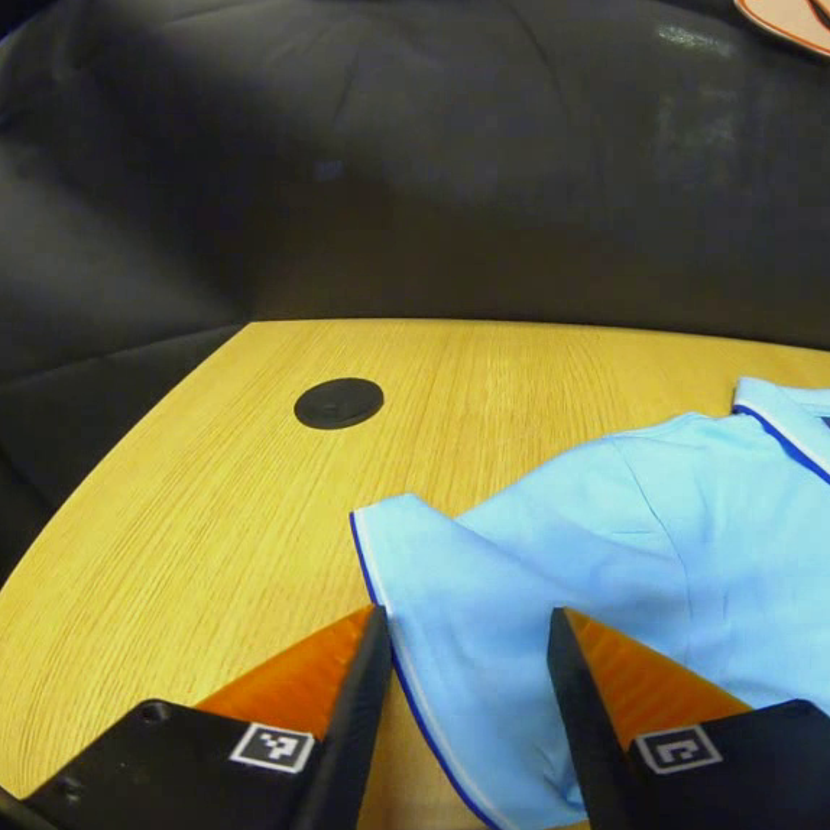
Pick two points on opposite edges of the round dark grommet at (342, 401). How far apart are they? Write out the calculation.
Real size ≈ 5.5 cm
Edges: (297, 417), (381, 389)
Size in the image = √((381 - 297)² + (417 - 389)²) = 89 px
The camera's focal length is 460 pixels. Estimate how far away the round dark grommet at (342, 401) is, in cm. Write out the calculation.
Distance from the camera = focal length · real size / size in the image = 460 · 5.5 / 89 = 28.4 cm
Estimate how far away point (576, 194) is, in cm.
27.6
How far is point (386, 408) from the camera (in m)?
0.266
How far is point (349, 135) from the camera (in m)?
0.248
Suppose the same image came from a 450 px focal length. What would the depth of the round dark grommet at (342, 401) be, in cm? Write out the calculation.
Distance from the camera = focal length · real size / size in the image = 450 · 5.5 / 89 = 27.8 cm
